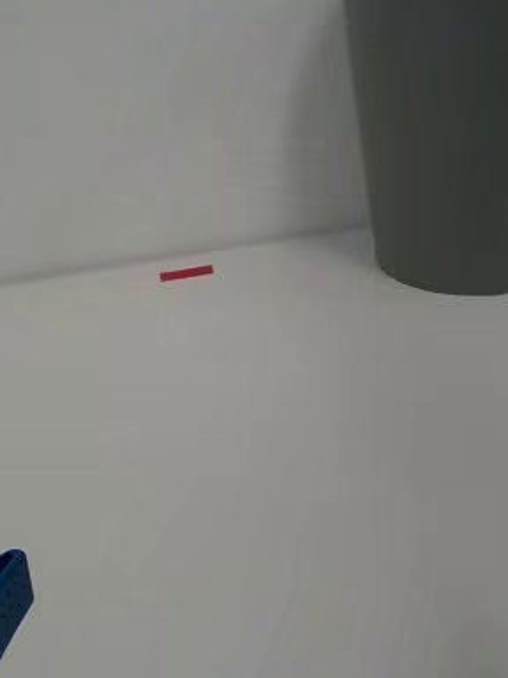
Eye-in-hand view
Which is nearest the camera out of pixel x=378, y=572 and pixel x=55, y=11?
pixel x=378, y=572
From where this photo was taken, how far away is pixel x=327, y=262 in meters? Digits only.
0.590
Judging from the image, how far is pixel x=284, y=661 from pixel x=55, y=11 in meters? Digits only.
0.492
Would pixel x=119, y=592 be more than 0.6 m from the camera in this shot?
no
